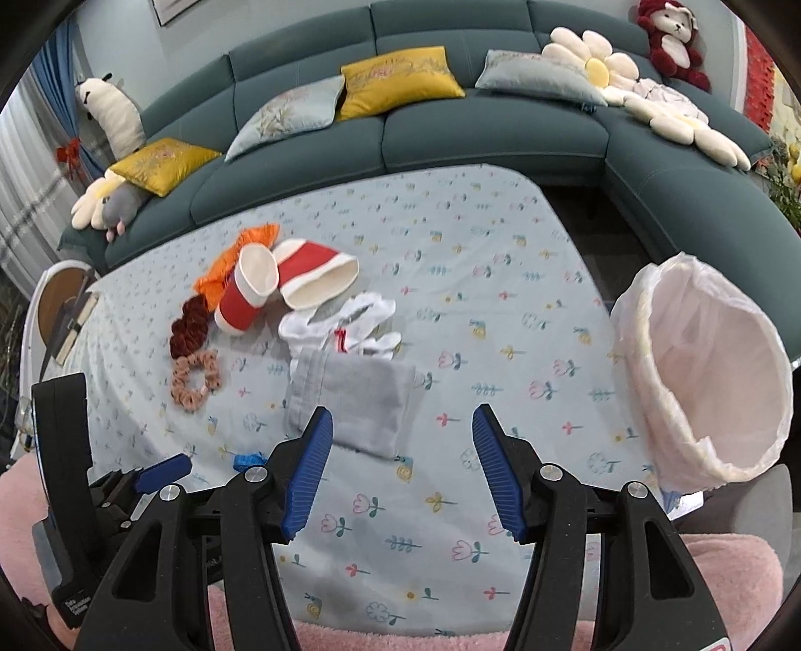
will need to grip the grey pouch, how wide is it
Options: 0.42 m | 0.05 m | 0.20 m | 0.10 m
0.10 m

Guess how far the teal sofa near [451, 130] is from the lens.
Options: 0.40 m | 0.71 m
0.71 m

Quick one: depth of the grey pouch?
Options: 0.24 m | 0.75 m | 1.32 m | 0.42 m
0.24 m

